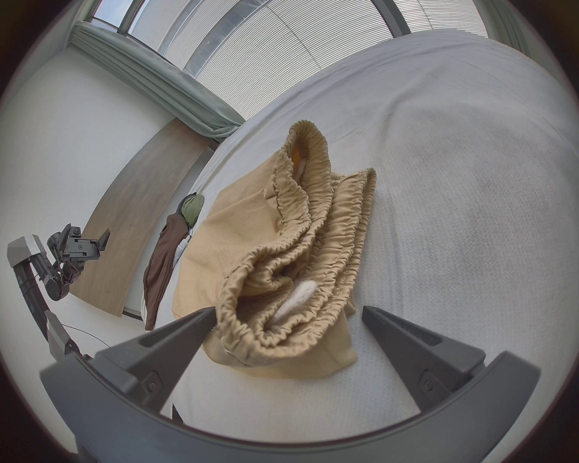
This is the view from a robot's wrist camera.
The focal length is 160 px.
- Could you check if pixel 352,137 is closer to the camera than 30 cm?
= Yep
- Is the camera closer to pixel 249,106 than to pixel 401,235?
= Nope
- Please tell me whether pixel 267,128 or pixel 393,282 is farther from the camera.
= pixel 267,128
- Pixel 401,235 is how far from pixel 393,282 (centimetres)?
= 3.1
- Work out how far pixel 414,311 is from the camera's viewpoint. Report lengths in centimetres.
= 6.5
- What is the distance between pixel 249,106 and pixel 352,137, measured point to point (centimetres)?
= 129.2
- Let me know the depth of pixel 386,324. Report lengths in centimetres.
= 6.1
